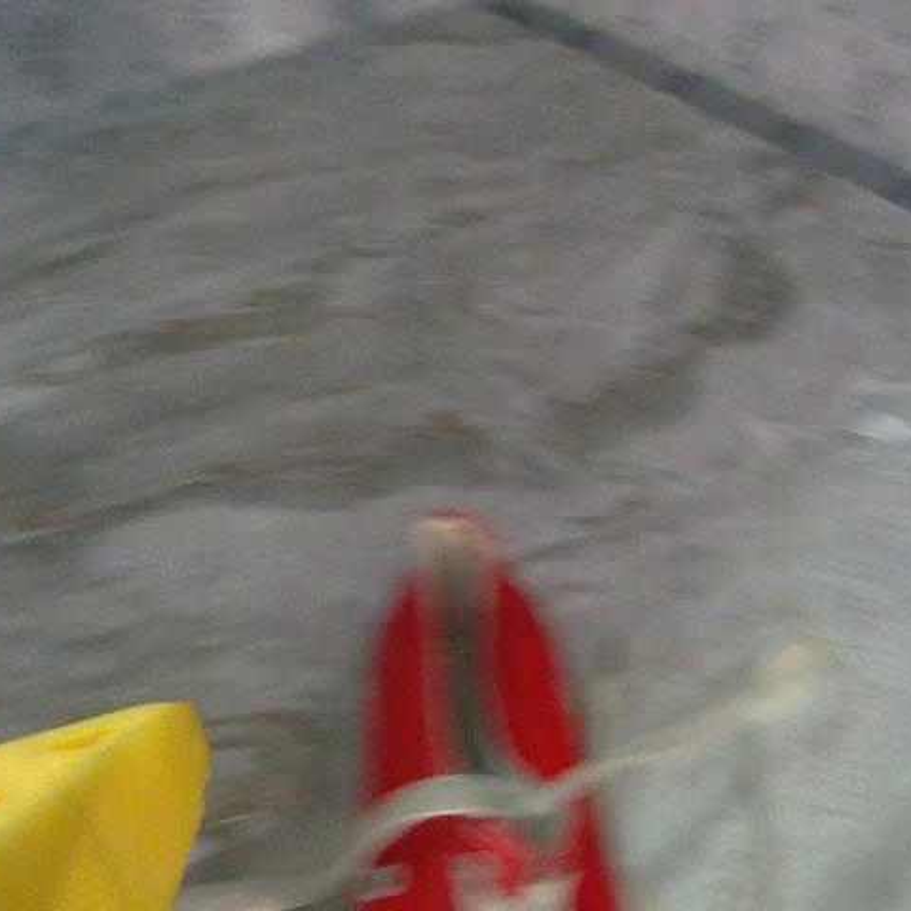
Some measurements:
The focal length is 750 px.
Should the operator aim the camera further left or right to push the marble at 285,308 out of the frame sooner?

right

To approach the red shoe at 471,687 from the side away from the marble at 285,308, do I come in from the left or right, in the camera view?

right

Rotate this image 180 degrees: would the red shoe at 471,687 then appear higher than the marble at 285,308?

yes

